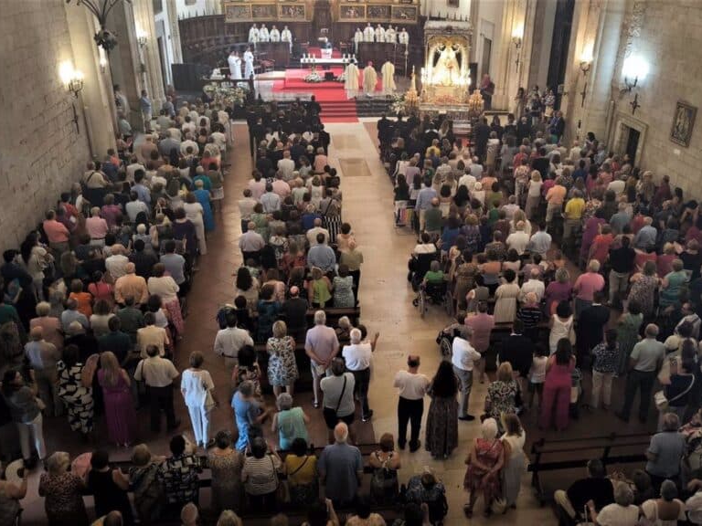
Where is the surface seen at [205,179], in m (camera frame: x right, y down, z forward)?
(-3.07, -1.77, 13.74)

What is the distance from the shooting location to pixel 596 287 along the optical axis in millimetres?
9182

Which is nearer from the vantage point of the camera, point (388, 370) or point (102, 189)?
point (388, 370)

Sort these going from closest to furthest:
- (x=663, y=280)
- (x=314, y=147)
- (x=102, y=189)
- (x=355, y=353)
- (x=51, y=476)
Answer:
(x=51, y=476)
(x=355, y=353)
(x=663, y=280)
(x=102, y=189)
(x=314, y=147)

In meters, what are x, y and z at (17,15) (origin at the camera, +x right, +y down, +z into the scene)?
(-6.14, -4.56, 12.20)

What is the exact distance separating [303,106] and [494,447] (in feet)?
49.8

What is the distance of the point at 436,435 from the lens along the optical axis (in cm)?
758

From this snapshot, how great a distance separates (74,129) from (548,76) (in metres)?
16.1

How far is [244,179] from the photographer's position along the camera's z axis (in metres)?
17.6

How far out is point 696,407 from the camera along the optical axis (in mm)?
8086

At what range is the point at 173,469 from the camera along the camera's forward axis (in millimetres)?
6057

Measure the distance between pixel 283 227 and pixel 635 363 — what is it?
583cm

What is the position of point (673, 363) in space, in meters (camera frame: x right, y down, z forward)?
(3.86, 1.21, 7.49)

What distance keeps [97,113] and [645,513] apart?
1516cm

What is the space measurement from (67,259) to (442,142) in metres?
9.43

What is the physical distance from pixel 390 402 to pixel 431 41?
55.8 ft

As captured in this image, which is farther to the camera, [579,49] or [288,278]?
[579,49]

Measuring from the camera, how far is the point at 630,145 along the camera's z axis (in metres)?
16.2

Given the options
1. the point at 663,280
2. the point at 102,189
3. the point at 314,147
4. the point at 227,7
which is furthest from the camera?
the point at 227,7

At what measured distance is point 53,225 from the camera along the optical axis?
10.9 m

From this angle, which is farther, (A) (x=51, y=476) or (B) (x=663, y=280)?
(B) (x=663, y=280)

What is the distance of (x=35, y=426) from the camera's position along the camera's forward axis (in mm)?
7470

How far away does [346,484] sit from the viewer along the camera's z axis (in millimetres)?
6296
